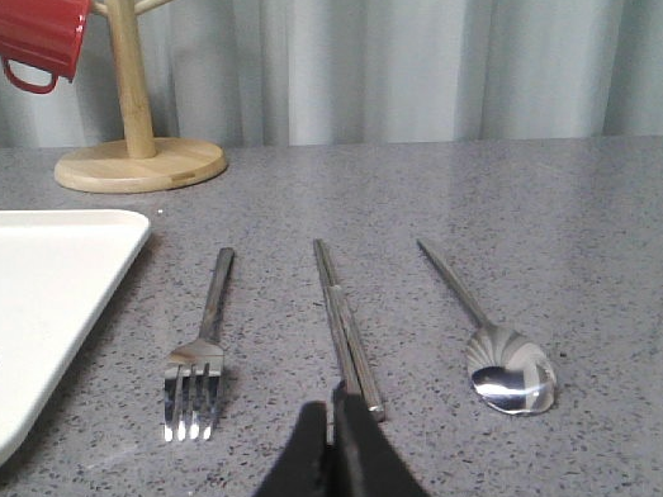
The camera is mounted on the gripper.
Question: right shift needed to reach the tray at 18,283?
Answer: nope

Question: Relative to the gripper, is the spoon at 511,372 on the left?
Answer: nope

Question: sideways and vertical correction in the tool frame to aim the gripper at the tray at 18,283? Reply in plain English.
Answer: To line the gripper up with the tray at 18,283 in its own frame, it should move 18.1 cm to the left and 6.2 cm down.

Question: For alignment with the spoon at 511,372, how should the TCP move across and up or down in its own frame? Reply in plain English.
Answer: The alignment correction needed for the spoon at 511,372 in the gripper's frame is 7.6 cm to the right and 6.1 cm down.

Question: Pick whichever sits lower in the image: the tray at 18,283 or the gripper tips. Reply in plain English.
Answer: The gripper tips are lower in the image.

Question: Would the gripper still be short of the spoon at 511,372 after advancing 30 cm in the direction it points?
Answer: nope

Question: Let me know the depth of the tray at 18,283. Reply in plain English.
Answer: From the viewpoint of this photo, the tray at 18,283 is 36.4 cm away.

